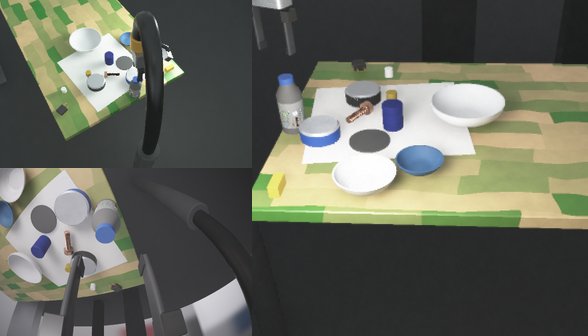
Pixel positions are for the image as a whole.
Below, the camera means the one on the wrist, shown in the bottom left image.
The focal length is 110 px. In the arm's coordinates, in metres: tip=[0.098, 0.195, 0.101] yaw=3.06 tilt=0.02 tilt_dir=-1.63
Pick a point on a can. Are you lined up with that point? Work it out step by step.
Can: at (72, 207)
Going straight down, the gripper lands at: (110, 234)
Gap right in the image ~ -0.081 m
Gap up in the image ~ 0.020 m
Image right, in the arm's axes = (cos(yaw), sin(yaw)) = (cos(3.06), sin(3.06)) = (-0.997, 0.082)
Image up, in the arm's axes = (-sin(yaw), cos(yaw)) = (-0.082, -0.997)
Move = gap right * image right + gap up * image up = -0.081 * (-0.997, 0.082) + 0.020 * (-0.082, -0.997) = (0.079, -0.027) m
Target = tip + move = (0.098, 0.195) + (0.079, -0.027) = (0.177, 0.168) m
Distance to move = sqrt(0.079**2 + (-0.027)**2) = 0.083 m
Lined up (within 0.02 m)? 0.083 >= 0.02, so no
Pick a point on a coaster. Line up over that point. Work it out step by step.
Coaster: at (43, 219)
Going straight down, the gripper lands at: (110, 234)
Gap right in the image ~ -0.185 m
Gap up in the image ~ -0.013 m (as if seen from straight overhead; perspective puts the point's pixel above the landing spot)
Image right, in the arm's axes = (cos(yaw), sin(yaw)) = (cos(3.06), sin(3.06)) = (-0.997, 0.082)
Image up, in the arm's axes = (-sin(yaw), cos(yaw)) = (-0.082, -0.997)
Move = gap right * image right + gap up * image up = -0.185 * (-0.997, 0.082) + (-0.013) * (-0.082, -0.997) = (0.186, -0.002) m
Target = tip + move = (0.098, 0.195) + (0.186, -0.002) = (0.284, 0.193) m
Distance to move = sqrt(0.186**2 + (-0.002)**2) = 0.186 m
Lined up before the move (within 0.02 m)? 0.186 >= 0.02, so no
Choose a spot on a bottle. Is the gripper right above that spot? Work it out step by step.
Bottle: at (106, 221)
Going straight down, the gripper lands at: (110, 234)
Gap right in the image ~ -0.006 m
Gap up in the image ~ 0.016 m
Image right, in the arm's axes = (cos(yaw), sin(yaw)) = (cos(3.06), sin(3.06)) = (-0.997, 0.082)
Image up, in the arm's axes = (-sin(yaw), cos(yaw)) = (-0.082, -0.997)
Move = gap right * image right + gap up * image up = -0.006 * (-0.997, 0.082) + 0.016 * (-0.082, -0.997) = (0.005, -0.016) m
Target = tip + move = (0.098, 0.195) + (0.005, -0.016) = (0.103, 0.179) m
Distance to move = sqrt(0.005**2 + (-0.016)**2) = 0.017 m
Lined up (within 0.02 m)? 0.017 < 0.02, so yes
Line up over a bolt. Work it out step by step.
Bolt: at (68, 248)
Going straight down, the gripper lands at: (110, 234)
Gap right in the image ~ -0.122 m
Gap up in the image ~ -0.102 m
Image right, in the arm's axes = (cos(yaw), sin(yaw)) = (cos(3.06), sin(3.06)) = (-0.997, 0.082)
Image up, in the arm's axes = (-sin(yaw), cos(yaw)) = (-0.082, -0.997)
Move = gap right * image right + gap up * image up = -0.122 * (-0.997, 0.082) + (-0.102) * (-0.082, -0.997) = (0.130, 0.092) m
Target = tip + move = (0.098, 0.195) + (0.130, 0.092) = (0.228, 0.287) m
Distance to move = sqrt(0.130**2 + 0.092**2) = 0.159 m
Lined up before the move (within 0.02 m)? 0.159 >= 0.02, so no
